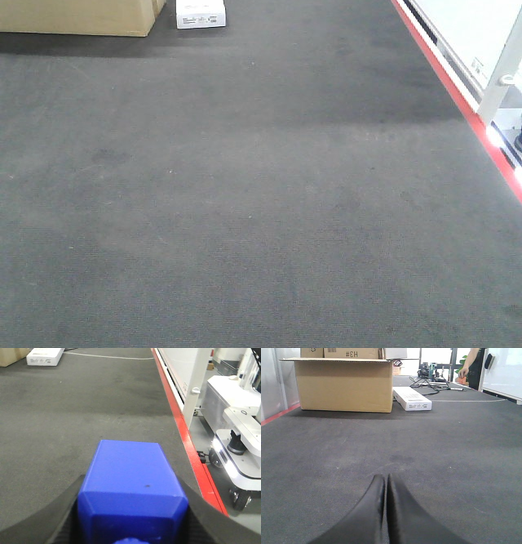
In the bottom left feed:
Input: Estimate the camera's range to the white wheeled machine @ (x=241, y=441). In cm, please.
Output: 120.2
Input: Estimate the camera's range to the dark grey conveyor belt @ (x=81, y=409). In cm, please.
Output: 68.9
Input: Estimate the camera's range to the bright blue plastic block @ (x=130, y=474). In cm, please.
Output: 9.9
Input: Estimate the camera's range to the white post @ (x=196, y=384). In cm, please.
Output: 63.2
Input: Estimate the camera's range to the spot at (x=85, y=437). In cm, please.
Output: 55.9
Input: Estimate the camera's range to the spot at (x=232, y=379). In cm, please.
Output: 203.0
